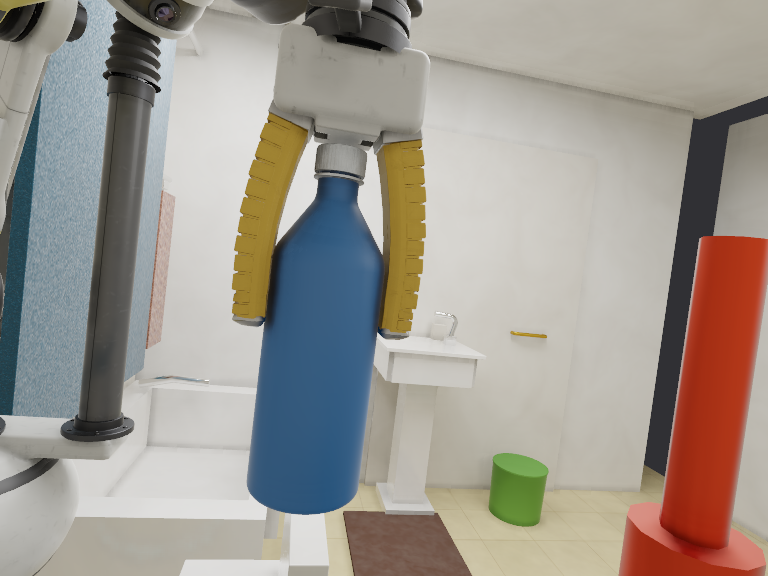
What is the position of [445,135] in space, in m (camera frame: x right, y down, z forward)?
(0.380, -0.942, 2.869)

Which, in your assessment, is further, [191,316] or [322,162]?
[191,316]

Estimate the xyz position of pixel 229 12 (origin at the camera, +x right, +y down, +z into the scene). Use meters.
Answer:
(-0.877, -1.563, 2.634)

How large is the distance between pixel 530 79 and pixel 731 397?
3232 mm

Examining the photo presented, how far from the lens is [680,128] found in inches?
126.04

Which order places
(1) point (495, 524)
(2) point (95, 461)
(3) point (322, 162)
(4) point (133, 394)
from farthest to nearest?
(1) point (495, 524) > (4) point (133, 394) > (2) point (95, 461) > (3) point (322, 162)

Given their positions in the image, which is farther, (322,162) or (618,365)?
(618,365)

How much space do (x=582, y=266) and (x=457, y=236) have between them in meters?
0.894

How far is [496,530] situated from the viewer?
8.417 feet

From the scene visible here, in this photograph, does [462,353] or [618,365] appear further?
[618,365]

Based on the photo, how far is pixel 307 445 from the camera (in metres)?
0.265

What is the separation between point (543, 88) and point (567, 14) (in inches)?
29.46

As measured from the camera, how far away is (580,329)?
3.153 metres

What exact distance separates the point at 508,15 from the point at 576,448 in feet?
8.913

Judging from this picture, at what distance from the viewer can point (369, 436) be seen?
292.8 centimetres

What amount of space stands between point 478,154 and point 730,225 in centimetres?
193.8

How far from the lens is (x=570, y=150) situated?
3.063 meters

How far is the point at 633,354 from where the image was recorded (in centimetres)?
323.9

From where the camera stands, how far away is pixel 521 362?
3.050 m

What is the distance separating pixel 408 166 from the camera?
278 millimetres

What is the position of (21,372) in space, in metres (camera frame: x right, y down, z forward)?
(-0.886, 0.206, 1.134)

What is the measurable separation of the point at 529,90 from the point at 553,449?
237.3 centimetres

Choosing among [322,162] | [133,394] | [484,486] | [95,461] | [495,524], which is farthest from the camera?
[484,486]
